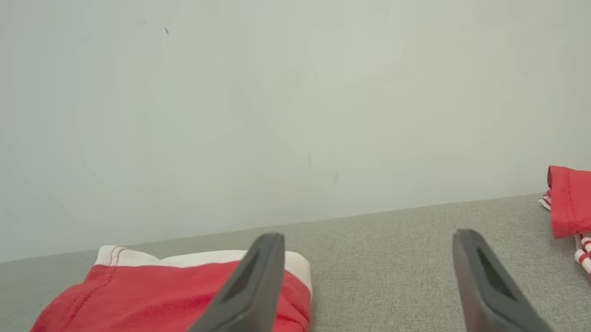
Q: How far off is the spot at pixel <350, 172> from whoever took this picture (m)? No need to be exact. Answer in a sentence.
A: The range from the camera to the spot at pixel <350, 172> is 0.66 meters.
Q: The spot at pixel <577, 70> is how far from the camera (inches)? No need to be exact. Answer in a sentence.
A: The depth of the spot at pixel <577, 70> is 21 inches.
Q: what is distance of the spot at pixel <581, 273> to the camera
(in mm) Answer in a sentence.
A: The depth of the spot at pixel <581, 273> is 269 millimeters.
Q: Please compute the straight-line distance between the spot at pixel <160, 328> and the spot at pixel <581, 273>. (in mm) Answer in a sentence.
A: The actual distance between the spot at pixel <160, 328> and the spot at pixel <581, 273> is close to 290 millimeters.
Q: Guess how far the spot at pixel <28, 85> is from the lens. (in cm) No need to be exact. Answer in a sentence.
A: The camera sees the spot at pixel <28, 85> at a depth of 75 centimeters.
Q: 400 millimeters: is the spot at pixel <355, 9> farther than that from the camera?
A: Yes.
